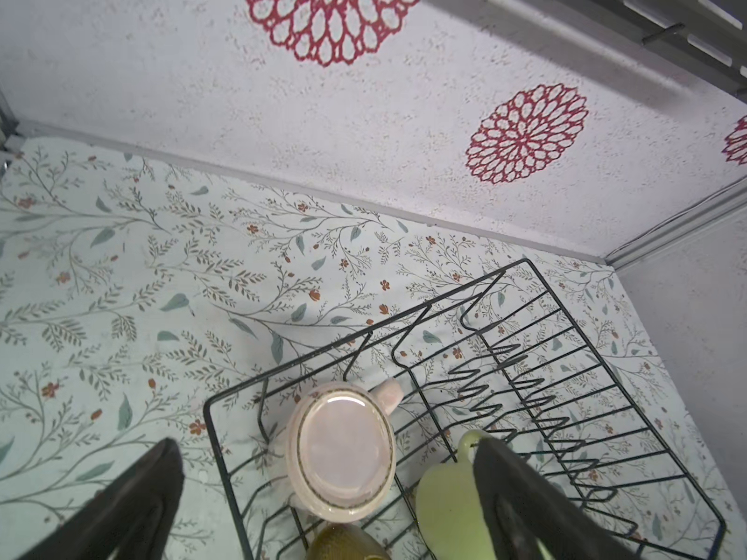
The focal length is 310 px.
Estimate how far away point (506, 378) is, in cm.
47.7
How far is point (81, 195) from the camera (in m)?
0.40
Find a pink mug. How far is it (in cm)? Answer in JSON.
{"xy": [341, 451], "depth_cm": 21.9}
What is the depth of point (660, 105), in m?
0.46
